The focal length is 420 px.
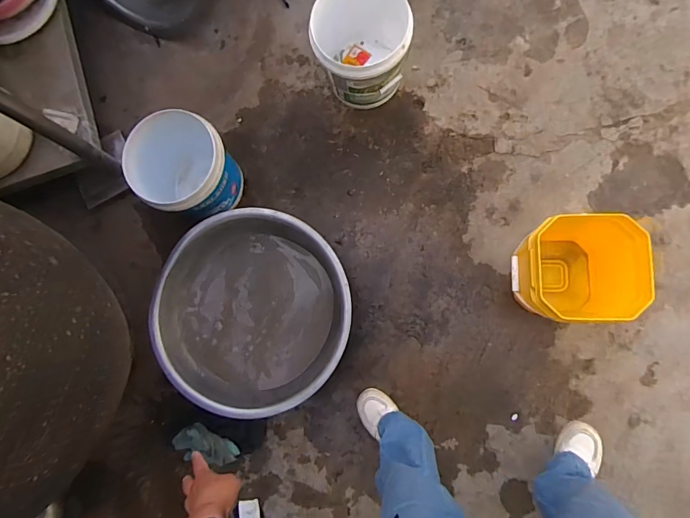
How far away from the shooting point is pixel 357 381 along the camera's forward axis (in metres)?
1.214

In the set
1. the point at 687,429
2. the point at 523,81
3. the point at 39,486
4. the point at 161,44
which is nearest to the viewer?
the point at 39,486

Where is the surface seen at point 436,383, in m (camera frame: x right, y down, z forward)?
(0.253, 0.348, 1.189)

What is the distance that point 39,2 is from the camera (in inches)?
47.45

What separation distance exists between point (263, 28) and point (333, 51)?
0.850ft

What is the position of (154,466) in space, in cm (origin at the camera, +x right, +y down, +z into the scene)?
(-54.2, 58.8, 119.4)

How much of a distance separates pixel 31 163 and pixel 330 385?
3.489ft

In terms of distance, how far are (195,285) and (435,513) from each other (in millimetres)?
857

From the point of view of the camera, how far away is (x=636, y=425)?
1.129 meters

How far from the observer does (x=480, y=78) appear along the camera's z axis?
51.33 inches

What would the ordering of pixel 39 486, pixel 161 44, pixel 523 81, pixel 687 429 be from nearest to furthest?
pixel 39 486, pixel 687 429, pixel 523 81, pixel 161 44

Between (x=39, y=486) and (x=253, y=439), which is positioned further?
(x=253, y=439)

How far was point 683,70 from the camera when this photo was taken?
4.081 ft

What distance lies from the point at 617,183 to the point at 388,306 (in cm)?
73.7

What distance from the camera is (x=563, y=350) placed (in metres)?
1.171

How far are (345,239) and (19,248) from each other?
0.789 meters

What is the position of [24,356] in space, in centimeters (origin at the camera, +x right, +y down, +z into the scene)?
(-49.8, 15.1, 64.8)

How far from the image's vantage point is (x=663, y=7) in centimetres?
126.5

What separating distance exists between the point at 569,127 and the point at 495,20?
0.399 meters

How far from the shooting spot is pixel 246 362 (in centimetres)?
120.7

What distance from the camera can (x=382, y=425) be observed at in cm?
111.2

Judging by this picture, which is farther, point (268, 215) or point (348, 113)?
point (348, 113)

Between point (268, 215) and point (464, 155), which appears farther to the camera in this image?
point (464, 155)
